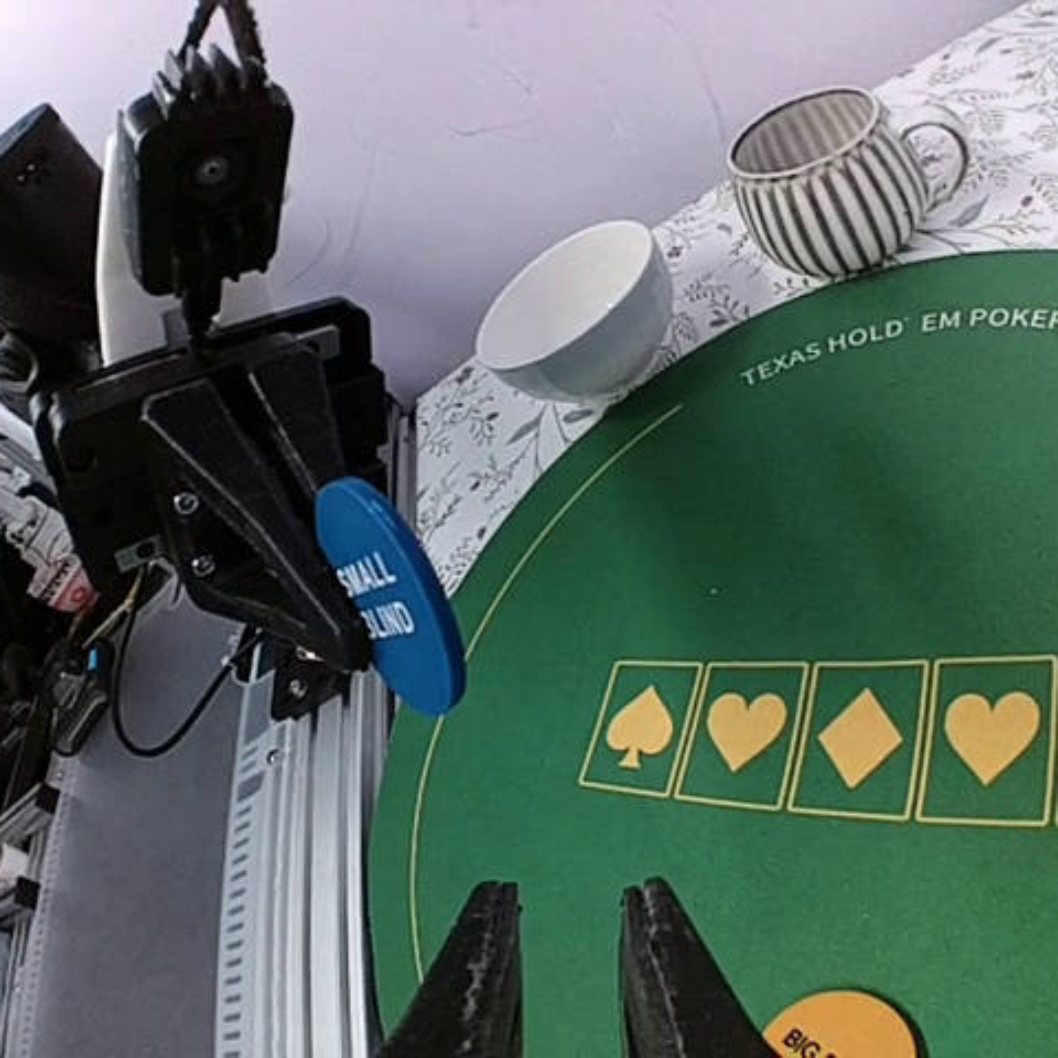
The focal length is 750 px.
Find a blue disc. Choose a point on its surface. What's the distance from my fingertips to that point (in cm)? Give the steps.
Where the fingertips would meet: pixel (569, 908), depth ≈ 9.3 cm
Blue disc: pixel (375, 556), depth ≈ 13.2 cm
Forward = object depth - fingertip depth = 13.2 - 9.3 = 3.9 cm
Right of the fingertips ≈ -3.4 cm
Down from the fingertips ≈ -4.7 cm
Straight-line distance = sqrt(forward^2 + right^2 + down^2) = sqrt(3.9^2 + (-3.4)^2 + (-4.7)^2) = 7.0 cm
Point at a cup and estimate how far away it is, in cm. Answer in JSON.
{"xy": [832, 186], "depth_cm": 31.0}
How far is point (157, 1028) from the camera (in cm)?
35.1
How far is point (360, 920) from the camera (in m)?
0.316
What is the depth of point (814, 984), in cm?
19.2
